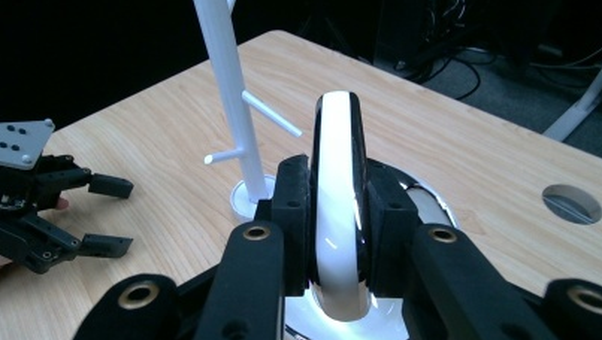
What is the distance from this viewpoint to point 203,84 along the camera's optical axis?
20.39 inches

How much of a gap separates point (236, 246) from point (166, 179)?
342 mm

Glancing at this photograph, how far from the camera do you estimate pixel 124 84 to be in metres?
0.88

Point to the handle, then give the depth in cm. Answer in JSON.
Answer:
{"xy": [336, 196], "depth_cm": 8.9}

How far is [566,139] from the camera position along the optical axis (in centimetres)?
128.9

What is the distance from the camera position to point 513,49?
1.40m

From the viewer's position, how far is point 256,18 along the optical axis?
3.787 feet

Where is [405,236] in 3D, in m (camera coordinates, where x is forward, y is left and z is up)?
(0.077, -0.025, -0.016)

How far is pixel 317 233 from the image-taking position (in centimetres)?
8.4

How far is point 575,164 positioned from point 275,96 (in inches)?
14.76

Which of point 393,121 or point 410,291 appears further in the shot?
point 393,121

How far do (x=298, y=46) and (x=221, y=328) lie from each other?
0.58 m

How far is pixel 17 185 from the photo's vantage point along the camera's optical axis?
0.25 m

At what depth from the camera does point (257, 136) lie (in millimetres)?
420

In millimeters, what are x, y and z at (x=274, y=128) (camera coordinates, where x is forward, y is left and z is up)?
(428, 35, 54)

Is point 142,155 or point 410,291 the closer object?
point 410,291

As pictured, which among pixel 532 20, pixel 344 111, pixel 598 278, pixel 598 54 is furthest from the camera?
pixel 598 54

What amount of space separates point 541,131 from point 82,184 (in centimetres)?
159.5
